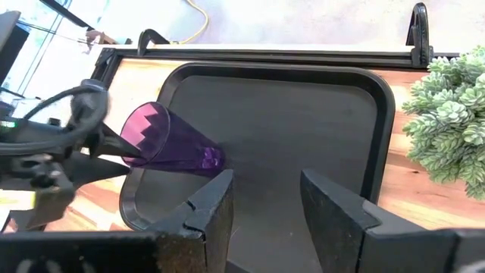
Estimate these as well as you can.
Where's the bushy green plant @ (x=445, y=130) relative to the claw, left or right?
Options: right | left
right
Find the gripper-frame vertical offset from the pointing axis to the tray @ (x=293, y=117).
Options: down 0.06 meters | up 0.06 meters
down 0.06 meters
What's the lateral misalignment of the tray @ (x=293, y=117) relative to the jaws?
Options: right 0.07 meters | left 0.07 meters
right 0.07 meters
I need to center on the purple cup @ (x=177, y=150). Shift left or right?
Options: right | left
left
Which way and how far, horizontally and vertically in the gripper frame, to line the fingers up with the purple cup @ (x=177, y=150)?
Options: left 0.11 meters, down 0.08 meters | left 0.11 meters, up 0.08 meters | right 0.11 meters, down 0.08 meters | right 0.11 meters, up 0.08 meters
left 0.11 meters, down 0.08 meters
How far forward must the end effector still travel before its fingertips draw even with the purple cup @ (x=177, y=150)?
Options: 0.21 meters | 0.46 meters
0.21 meters
